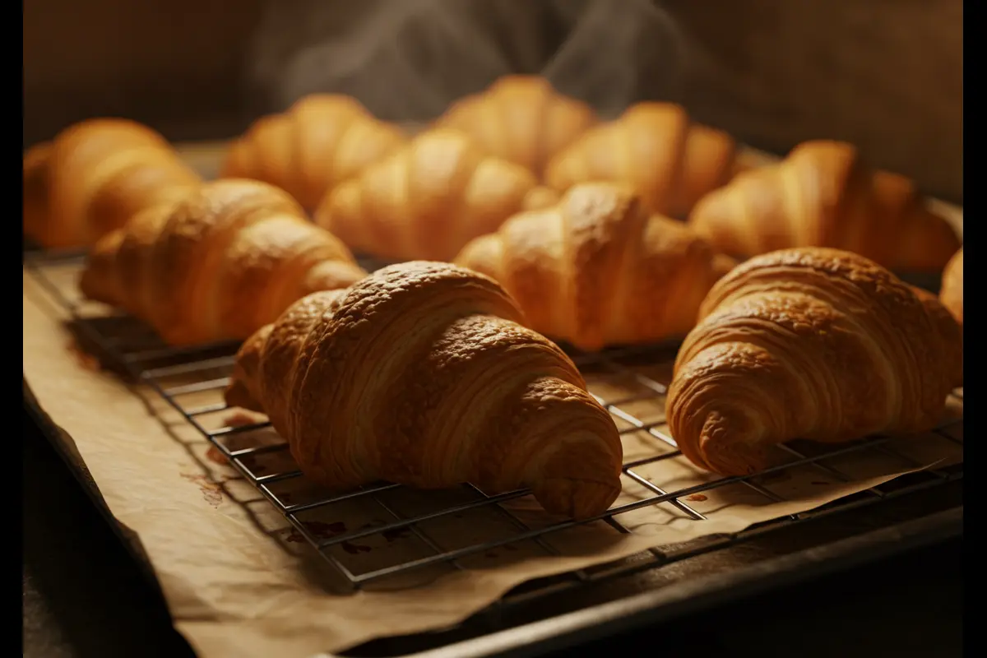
**Question:** How much distance separates the camera from the croissant at pixel (430, 391)?
**Answer:** 55.6 cm

